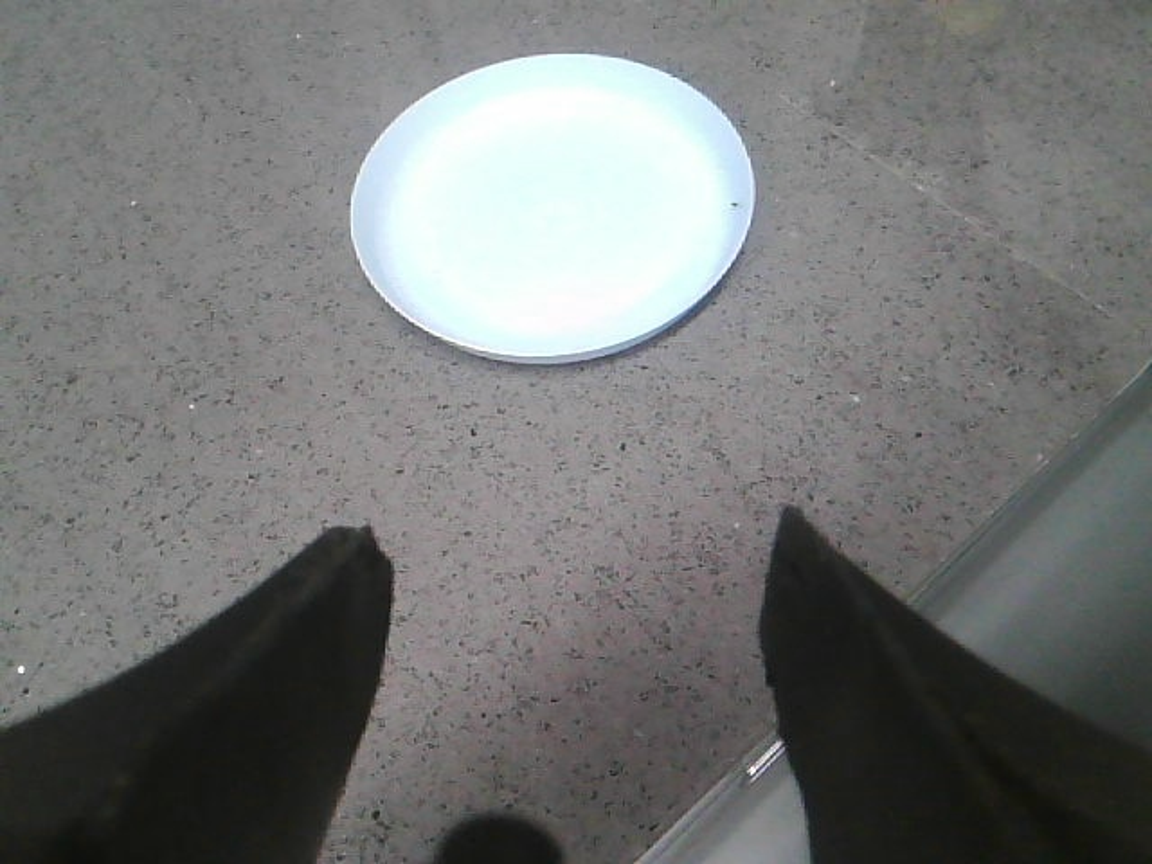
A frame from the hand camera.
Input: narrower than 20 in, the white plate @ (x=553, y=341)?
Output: Yes
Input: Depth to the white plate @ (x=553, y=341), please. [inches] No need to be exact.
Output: 15 in
